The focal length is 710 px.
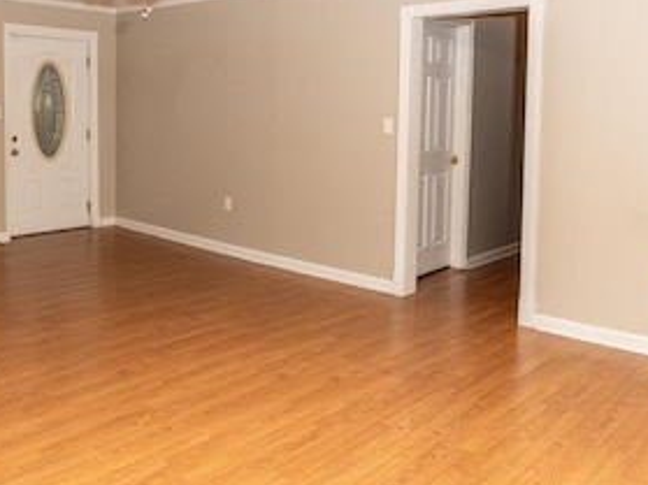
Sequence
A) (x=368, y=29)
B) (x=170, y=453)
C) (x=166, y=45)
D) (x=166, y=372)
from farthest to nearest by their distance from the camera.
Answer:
(x=166, y=45)
(x=368, y=29)
(x=166, y=372)
(x=170, y=453)

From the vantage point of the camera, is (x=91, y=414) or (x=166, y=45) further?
(x=166, y=45)

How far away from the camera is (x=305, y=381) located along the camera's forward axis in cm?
376

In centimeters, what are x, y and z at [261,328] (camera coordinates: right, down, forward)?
(-41, 52, 455)

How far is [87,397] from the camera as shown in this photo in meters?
3.38

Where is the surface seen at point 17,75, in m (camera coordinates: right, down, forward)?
(-3.03, -1.64, 6.55)

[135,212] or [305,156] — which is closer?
[305,156]

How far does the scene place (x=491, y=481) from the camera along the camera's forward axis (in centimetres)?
293

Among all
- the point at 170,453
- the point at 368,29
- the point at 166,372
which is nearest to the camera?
the point at 170,453

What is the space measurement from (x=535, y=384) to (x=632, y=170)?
138 centimetres

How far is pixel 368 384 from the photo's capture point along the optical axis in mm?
3781

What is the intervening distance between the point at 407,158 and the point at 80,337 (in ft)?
8.60

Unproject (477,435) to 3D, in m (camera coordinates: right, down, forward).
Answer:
(0.63, 0.80, 3.30)

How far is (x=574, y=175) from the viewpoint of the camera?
14.9 ft

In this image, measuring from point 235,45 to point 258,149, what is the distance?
967 millimetres

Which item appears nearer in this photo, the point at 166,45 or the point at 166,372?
the point at 166,372

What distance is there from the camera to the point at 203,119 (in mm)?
6545

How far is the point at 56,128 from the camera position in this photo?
7.00 meters

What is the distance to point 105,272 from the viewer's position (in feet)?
18.6

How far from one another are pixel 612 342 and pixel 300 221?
2.46 m

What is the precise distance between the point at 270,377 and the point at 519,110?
4.31 meters

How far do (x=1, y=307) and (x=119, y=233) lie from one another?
8.84ft

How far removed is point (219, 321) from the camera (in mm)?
4632
